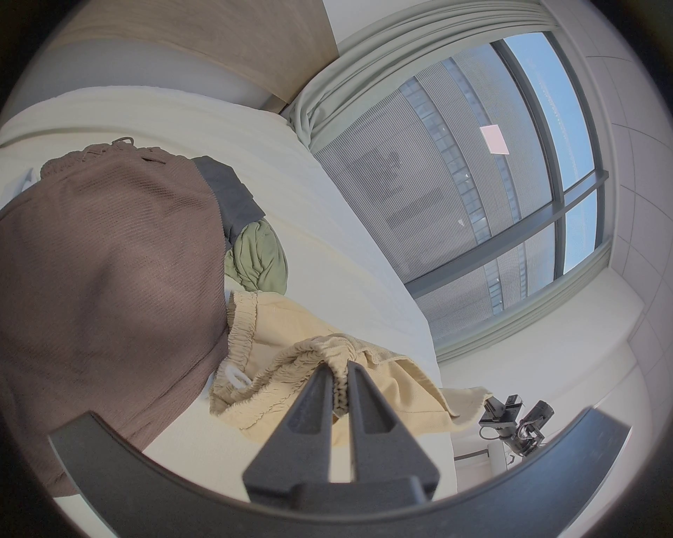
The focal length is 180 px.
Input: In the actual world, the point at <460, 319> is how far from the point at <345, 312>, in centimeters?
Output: 169.5 cm
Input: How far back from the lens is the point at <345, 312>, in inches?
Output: 17.1 in
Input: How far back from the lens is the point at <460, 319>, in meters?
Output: 1.552 m
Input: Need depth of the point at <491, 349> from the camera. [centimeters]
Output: 149.5 cm
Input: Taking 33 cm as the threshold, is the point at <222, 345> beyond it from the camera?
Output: no
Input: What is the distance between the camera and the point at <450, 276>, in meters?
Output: 1.303 m
